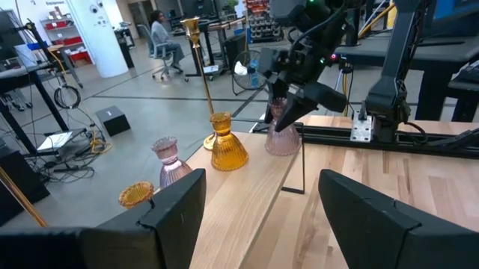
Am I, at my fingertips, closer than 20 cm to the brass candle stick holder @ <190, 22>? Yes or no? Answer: No
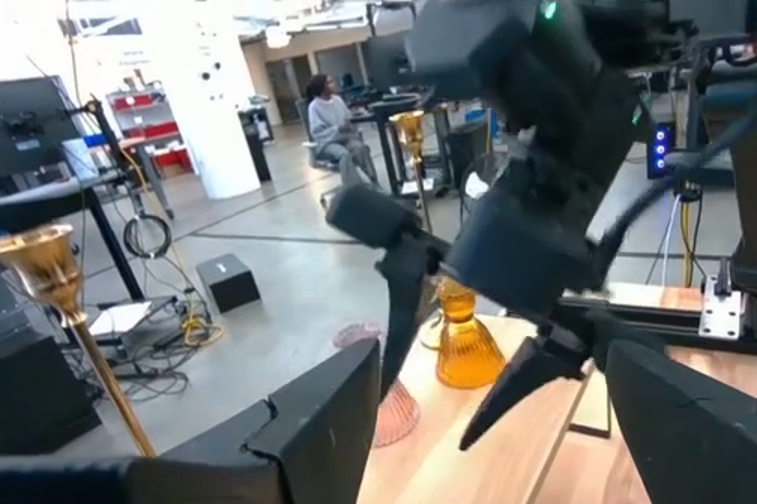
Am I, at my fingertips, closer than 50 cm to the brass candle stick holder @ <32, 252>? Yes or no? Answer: Yes
